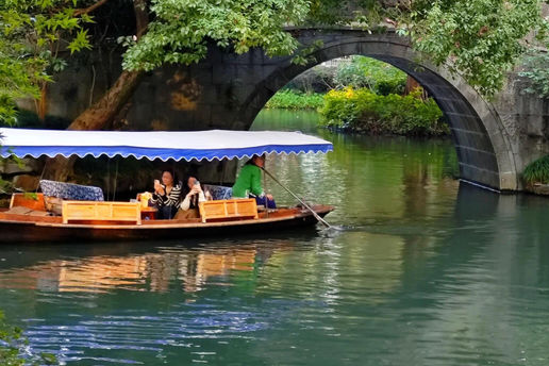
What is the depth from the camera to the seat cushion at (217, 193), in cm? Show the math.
Opposite edges: (204, 192), (232, 192)
Physical size across the line of sight ≈ 36.9 cm
Apparent size = 232 − 204 = 28 px
Focal length ≈ 1210 px
Distance = focal length × physical size ÷ apparent size = 1210 × 36.9 ÷ 28 = 1594.6 cm
